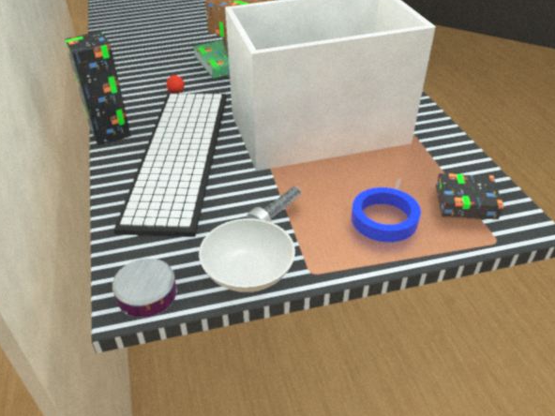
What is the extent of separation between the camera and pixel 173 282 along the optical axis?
0.702 m

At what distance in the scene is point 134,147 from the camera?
1002mm

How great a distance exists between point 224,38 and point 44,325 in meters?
0.762

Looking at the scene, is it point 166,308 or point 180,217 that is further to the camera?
point 180,217

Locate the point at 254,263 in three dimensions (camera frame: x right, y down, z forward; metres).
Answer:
(-0.034, 0.082, 0.765)

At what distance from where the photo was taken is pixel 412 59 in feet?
2.909

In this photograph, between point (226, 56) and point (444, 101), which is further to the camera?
point (444, 101)

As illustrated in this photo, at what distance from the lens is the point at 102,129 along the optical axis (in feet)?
3.256

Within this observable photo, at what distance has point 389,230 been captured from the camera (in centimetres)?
78.9

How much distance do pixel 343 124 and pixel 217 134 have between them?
9.78 inches

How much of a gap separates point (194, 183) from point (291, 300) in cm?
28.9

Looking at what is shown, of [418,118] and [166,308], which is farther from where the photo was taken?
[418,118]

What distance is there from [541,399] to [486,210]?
37.47 inches

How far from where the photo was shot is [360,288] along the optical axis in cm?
74.1

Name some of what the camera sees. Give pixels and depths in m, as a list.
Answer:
- ball (174, 84): 1.132 m
- keyboard (174, 169): 0.920 m
- box (98, 86): 0.940 m
- can (144, 288): 0.688 m

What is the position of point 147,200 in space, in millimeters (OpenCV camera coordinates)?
(-215, -12, 854)

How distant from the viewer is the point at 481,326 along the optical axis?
1688 millimetres

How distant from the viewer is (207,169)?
3.033 ft
